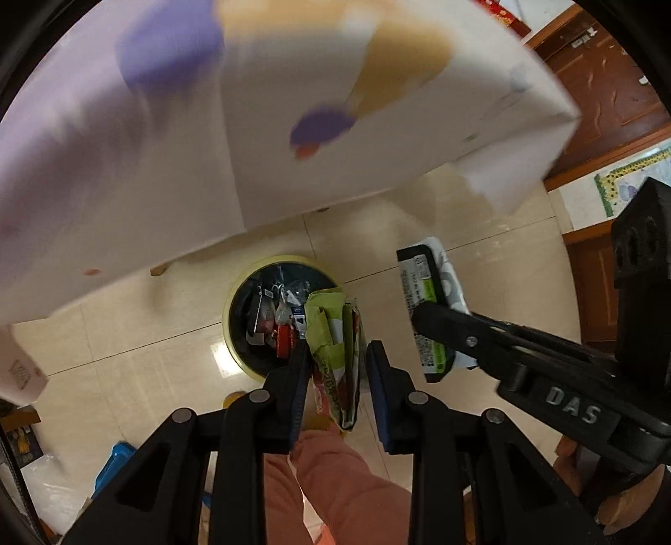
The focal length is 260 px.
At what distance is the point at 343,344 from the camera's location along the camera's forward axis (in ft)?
0.319

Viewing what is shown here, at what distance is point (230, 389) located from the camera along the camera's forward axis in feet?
1.969

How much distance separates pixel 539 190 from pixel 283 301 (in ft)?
5.152

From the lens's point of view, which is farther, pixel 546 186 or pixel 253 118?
pixel 546 186

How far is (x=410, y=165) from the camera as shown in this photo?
17.6 cm

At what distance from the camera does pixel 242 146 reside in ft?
0.297

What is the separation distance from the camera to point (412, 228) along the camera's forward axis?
2.611ft

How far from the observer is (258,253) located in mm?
663

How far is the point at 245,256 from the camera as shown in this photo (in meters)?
0.652

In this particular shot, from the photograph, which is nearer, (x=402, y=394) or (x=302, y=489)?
(x=402, y=394)

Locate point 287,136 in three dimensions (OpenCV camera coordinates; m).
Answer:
(-0.020, -0.063, 0.096)

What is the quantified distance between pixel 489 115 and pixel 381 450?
0.860 metres

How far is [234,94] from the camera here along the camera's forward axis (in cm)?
6.1

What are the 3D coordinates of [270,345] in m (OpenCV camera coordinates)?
(-0.151, 0.143, 0.585)

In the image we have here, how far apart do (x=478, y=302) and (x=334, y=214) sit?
0.604 m

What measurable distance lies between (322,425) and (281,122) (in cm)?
67.2

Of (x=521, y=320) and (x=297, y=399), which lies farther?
(x=521, y=320)

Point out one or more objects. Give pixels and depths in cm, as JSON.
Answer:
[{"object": "tiled floor", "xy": [126, 344], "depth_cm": 53.1}, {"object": "round yellow-rimmed bin", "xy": [235, 294], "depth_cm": 40.9}, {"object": "white cloth", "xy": [273, 126], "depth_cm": 8.6}]
